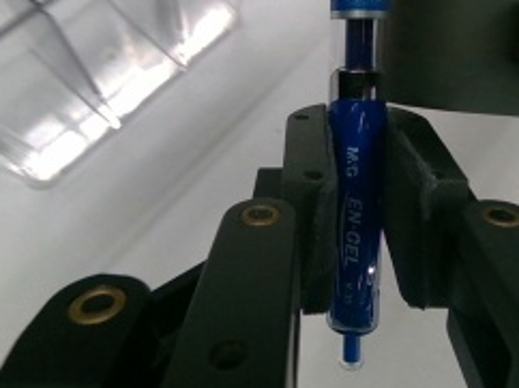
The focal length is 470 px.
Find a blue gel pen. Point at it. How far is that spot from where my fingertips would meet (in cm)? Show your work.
Where the fingertips would meet: pixel (363, 150), depth ≈ 11.2 cm
Blue gel pen: pixel (350, 136), depth ≈ 10.3 cm
Ahead = object depth - fingertip depth = 10.3 - 11.2 = -0.9 cm
Right of the fingertips ≈ -0.4 cm
Down from the fingertips ≈ -0.3 cm
Straight-line distance = √(ahead² + right² + down²) = √((-0.9)² + (-0.4)² + (-0.3)²) = 1.0 cm
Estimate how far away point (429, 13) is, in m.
0.07
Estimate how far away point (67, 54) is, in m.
0.14
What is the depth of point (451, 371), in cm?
21.2
